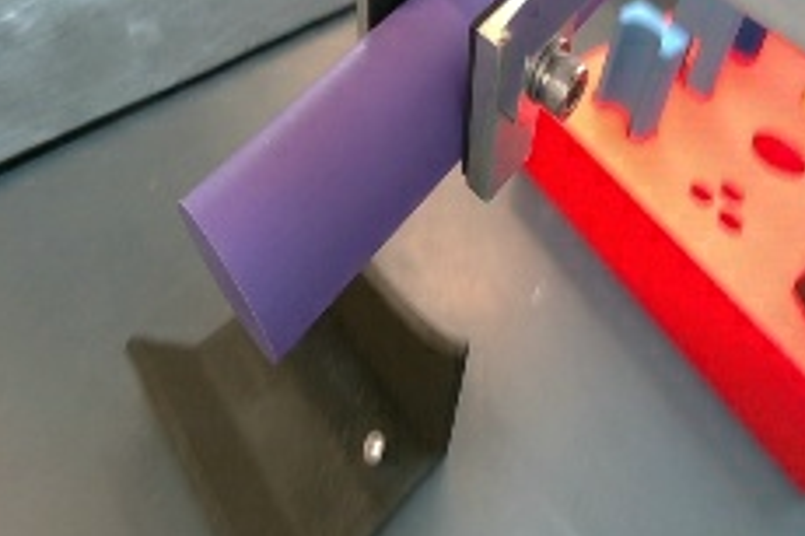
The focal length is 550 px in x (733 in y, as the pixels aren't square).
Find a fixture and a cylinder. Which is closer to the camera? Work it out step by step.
Fixture: at (295, 453), depth ≈ 26.6 cm
Cylinder: at (344, 204), depth ≈ 12.5 cm
Depths: 12.5 < 26.6
Closer: cylinder
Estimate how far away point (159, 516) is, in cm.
25.2
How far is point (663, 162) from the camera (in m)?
0.341
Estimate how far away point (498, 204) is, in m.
0.380
